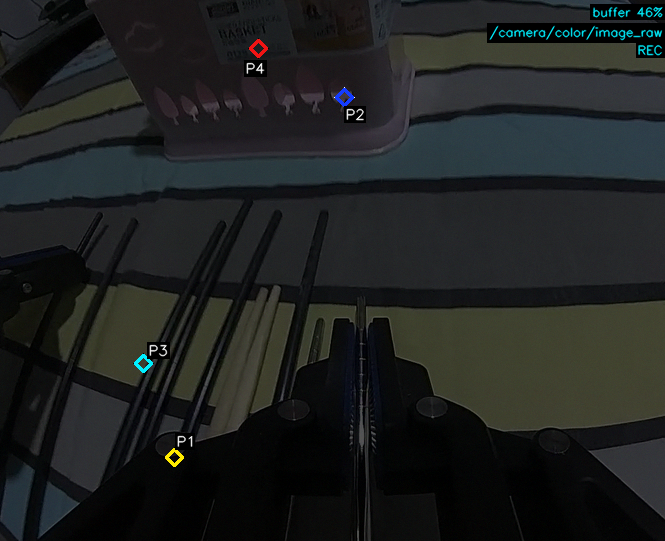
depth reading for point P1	6.7 centimeters
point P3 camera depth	14.8 centimeters
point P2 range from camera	16.1 centimeters
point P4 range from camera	14.5 centimeters
